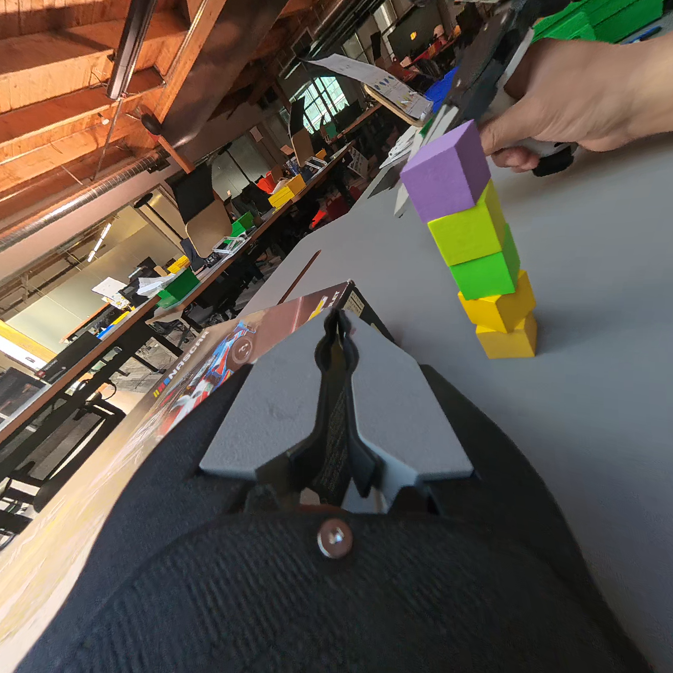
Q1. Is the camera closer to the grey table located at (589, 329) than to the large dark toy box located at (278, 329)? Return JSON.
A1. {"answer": true}

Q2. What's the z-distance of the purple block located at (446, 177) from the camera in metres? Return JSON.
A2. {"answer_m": 0.116}

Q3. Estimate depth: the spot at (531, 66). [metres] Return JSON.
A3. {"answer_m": 0.214}

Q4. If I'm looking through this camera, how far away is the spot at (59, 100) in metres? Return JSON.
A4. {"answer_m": 4.324}

